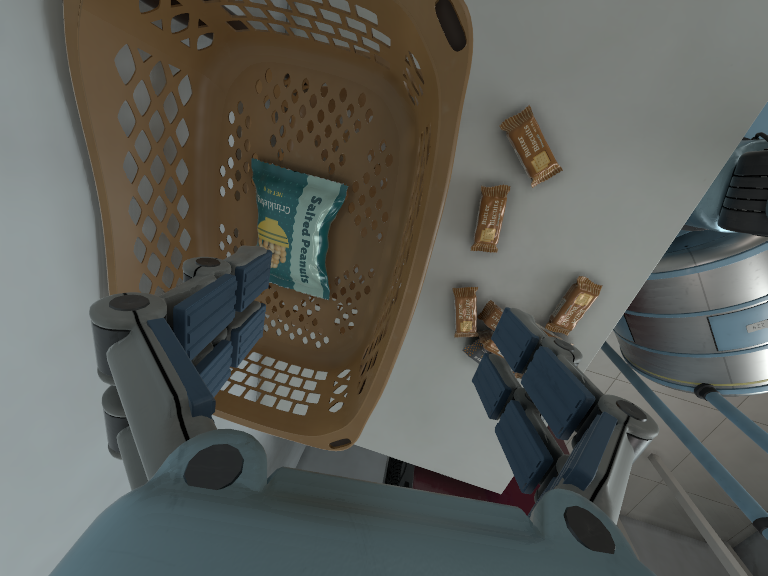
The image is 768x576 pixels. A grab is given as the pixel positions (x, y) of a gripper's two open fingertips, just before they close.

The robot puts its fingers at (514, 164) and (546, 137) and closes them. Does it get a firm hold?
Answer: Yes

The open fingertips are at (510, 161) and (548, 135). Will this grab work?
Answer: Yes

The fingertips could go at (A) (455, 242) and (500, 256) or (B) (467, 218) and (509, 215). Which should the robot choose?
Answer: B

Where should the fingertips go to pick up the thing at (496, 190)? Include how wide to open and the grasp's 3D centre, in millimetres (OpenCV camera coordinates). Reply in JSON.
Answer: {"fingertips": [[470, 217], [506, 220]], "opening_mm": 61, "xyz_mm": [184, -122, 520]}

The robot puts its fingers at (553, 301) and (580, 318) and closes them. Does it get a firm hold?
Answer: Yes

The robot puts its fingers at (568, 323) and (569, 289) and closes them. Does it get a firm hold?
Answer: No

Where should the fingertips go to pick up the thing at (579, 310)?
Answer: [[546, 301], [586, 318]]

